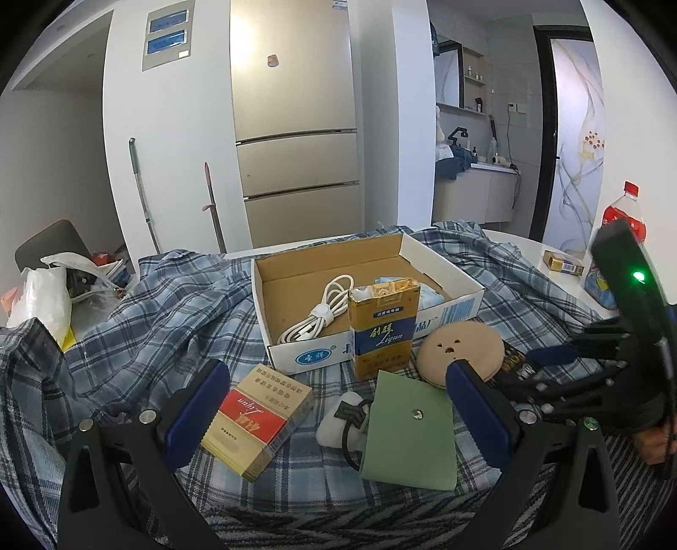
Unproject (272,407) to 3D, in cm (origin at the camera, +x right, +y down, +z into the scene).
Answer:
(-4.8, 8.9, 17.2)

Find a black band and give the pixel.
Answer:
(343,419)

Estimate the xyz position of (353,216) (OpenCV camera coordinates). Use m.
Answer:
(0.073, -0.325, 1.202)

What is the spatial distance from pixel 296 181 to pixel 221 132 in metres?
0.693

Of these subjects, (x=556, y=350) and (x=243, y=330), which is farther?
(x=243, y=330)

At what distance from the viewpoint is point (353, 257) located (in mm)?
393

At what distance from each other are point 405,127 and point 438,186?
43.6 centimetres

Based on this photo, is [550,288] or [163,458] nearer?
[163,458]

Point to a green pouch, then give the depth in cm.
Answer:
(408, 432), 15.6 cm

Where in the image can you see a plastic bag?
[47,292]

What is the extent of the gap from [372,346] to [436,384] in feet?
0.209

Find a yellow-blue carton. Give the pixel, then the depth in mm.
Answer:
[381, 326], 196 mm

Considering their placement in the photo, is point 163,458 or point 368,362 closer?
point 163,458

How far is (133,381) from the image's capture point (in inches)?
7.35

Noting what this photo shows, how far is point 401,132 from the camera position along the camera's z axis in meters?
1.127

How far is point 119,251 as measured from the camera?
2.408m

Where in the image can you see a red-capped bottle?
(626,212)

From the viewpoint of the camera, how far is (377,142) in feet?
4.473

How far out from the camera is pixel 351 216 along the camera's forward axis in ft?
3.927

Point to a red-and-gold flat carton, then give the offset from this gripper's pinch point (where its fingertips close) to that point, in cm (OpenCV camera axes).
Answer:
(258, 419), offset (-5.7, 6.1, 3.2)

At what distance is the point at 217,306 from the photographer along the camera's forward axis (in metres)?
0.293

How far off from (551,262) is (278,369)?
510mm

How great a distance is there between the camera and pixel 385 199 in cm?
145.7
